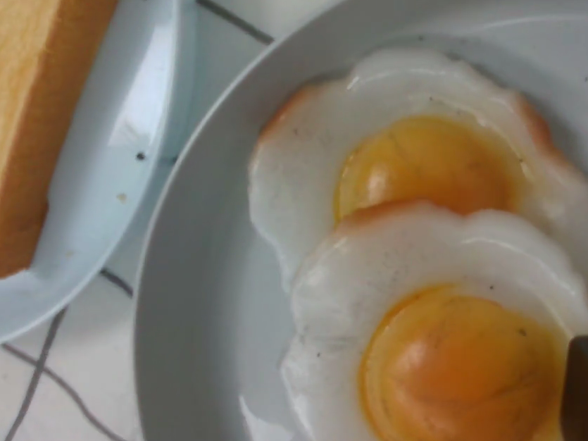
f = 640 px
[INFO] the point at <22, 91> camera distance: 16.6 centimetres
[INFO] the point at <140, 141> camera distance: 17.5 centimetres
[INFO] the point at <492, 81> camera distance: 13.1 centimetres
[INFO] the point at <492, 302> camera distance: 12.0 centimetres
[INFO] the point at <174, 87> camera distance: 16.0 centimetres
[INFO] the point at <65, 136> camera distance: 18.2 centimetres
